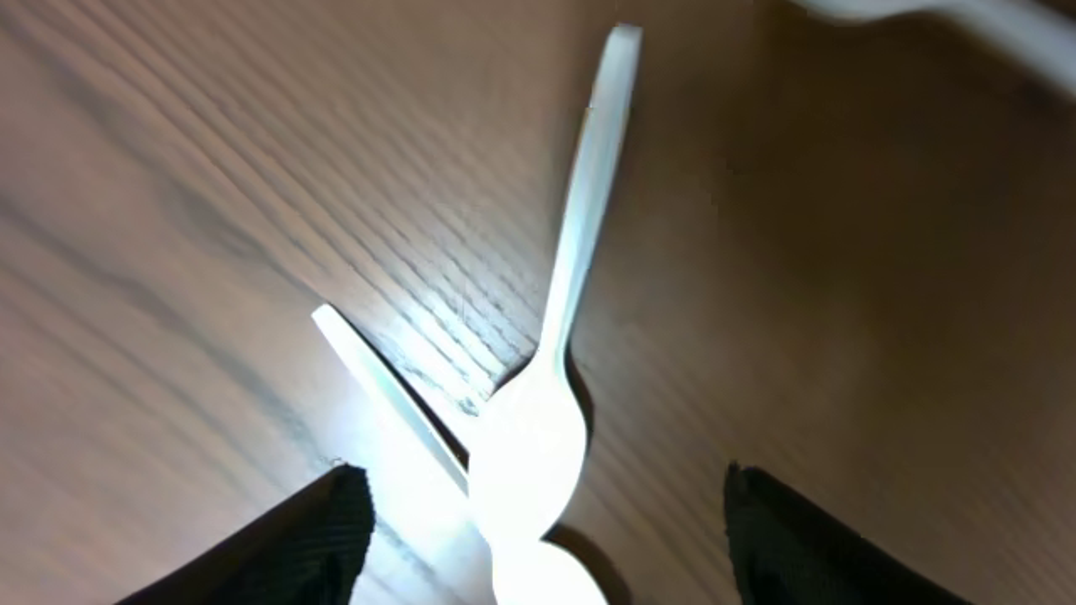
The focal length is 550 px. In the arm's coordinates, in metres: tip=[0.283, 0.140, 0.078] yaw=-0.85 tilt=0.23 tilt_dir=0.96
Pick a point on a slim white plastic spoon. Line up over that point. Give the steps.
Slim white plastic spoon: pixel (574, 252)
Spot straight below the gripper: (555, 342)
Gap right in the image ≈ 0.004 m
Gap up in the image ≈ 0.029 m
Image right, in the arm's axes = (cos(yaw), sin(yaw)) = (cos(-0.85), sin(-0.85)) = (0.660, -0.751)
Image up, in the arm's axes = (-sin(yaw), cos(yaw)) = (0.751, 0.660)
Move = gap right * image right + gap up * image up = 0.004 * (0.660, -0.751) + 0.029 * (0.751, 0.660) = (0.024, 0.016) m
Target = tip + move = (0.283, 0.140) + (0.024, 0.016) = (0.307, 0.156) m
Distance to move = sqrt(0.024^2 + 0.016^2) = 0.029 m
Already lined up (within 0.02 m)? 0.029 >= 0.02, so no
